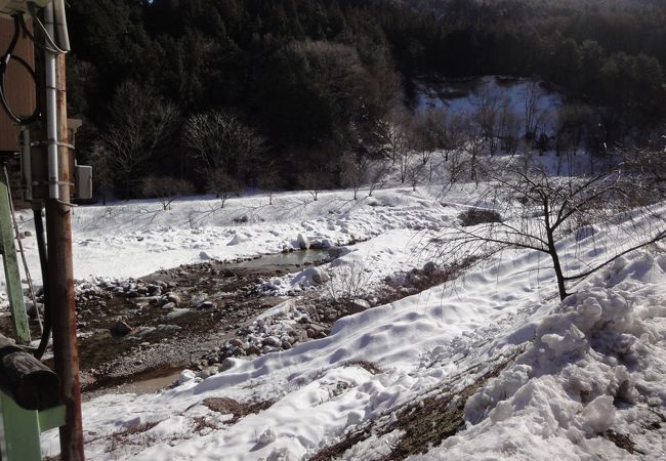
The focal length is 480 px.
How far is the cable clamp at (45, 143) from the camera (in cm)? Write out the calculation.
Opposite edges: (30, 144), (75, 146)
True span ≈ 22.3 cm
Apparent span = √((75 - 30)² + (146 - 144)²) = 45 px
Distance from the camera = focal length · true span / apparent span = 480 · 22.3 / 45 = 237.9 cm
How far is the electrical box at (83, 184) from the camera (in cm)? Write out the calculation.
Opposite edges: (83, 164), (83, 199)
True span ≈ 18.9 cm
Apparent span = 199 - 164 = 35 px
Distance from the camera = focal length · true span / apparent span = 480 · 18.9 / 35 = 259.2 cm
